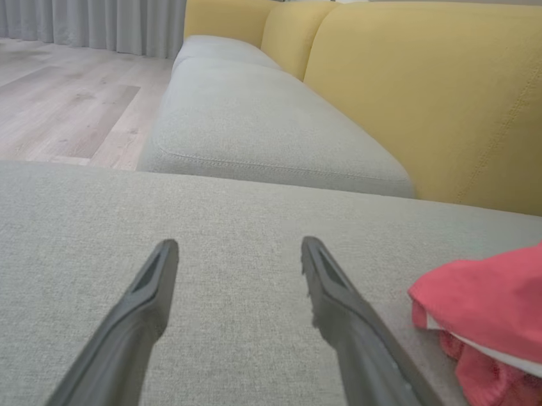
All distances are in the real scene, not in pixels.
[INFO] point-to-point distance the point at (x=153, y=309)–the point at (x=269, y=46): 247.6 centimeters
[INFO] Euclidean the point at (x=5, y=23)–the garment located at (x=532, y=303): 435.1 centimeters
[INFO] the garment located at (x=532, y=303) distance from lens: 17.9 centimeters
[INFO] depth reading for the point at (x=5, y=23): 289.1 centimeters
[INFO] the point at (x=269, y=46) camera range: 227.7 centimeters
[INFO] farther one between the point at (x=34, y=142) and the point at (x=153, y=309): the point at (x=34, y=142)
[INFO] depth of the point at (x=292, y=46): 173.8 centimeters
[INFO] the point at (x=492, y=171) depth (from camera): 62.7 centimeters
